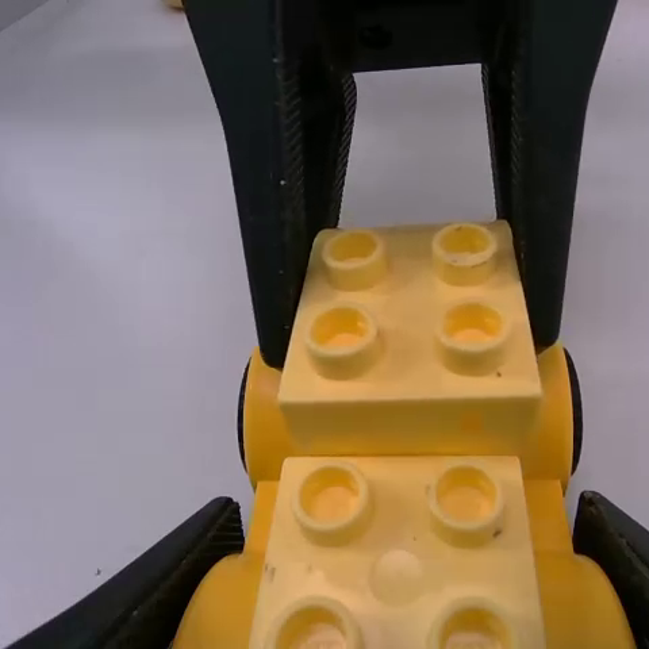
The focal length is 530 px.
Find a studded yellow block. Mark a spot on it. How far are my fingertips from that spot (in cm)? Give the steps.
Where the fingertips would meet: at (405, 525), depth ≈ 9.5 cm
Studded yellow block: at (395, 553), depth ≈ 6.3 cm
Forward = object depth - fingertip depth = 6.3 - 9.5 = -3.2 cm
Right of the fingertips ≈ -0.1 cm
Down from the fingertips ≈ -0.8 cm
Distance = √(forward² + right² + down²) = √((-3.2)² + (-0.1)² + (-0.8)²) = 3.3 cm
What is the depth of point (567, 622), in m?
0.062
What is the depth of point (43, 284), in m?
0.163
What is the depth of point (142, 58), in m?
0.292
